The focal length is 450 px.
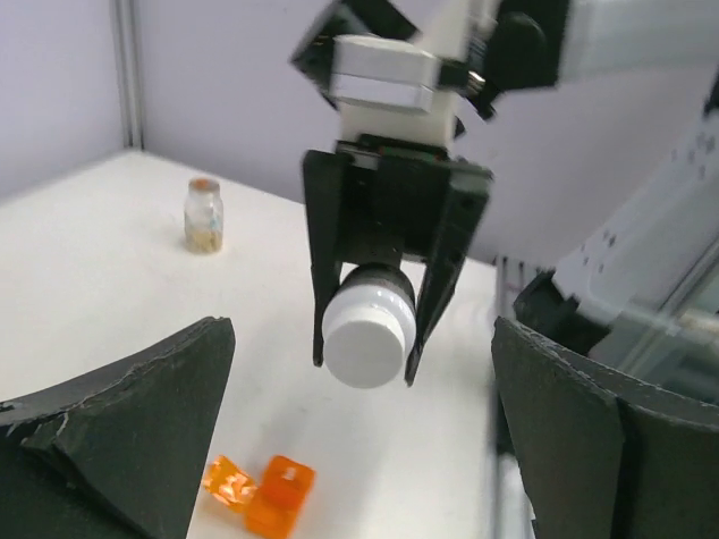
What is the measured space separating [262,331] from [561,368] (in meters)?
0.452

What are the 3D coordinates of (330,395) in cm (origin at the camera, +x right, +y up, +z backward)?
(-3.0, -13.2, -46.4)

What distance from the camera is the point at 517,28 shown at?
0.830 ft

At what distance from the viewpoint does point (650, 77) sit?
23.45 inches

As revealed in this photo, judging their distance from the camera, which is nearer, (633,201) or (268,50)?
(633,201)

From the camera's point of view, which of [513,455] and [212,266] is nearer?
[513,455]

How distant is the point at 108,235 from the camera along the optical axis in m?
0.603

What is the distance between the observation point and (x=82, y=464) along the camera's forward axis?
0.072m

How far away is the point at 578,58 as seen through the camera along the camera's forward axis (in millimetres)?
277

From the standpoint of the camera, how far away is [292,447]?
407 millimetres

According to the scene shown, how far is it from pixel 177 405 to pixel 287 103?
2.367ft

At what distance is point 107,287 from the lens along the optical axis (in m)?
0.523

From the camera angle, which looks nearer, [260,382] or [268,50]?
[260,382]

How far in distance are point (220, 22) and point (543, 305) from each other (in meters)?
0.656

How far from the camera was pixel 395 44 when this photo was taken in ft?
0.616

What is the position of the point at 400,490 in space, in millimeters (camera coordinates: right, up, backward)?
(37, -198, -394)

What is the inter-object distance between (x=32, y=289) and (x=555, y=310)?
0.566m
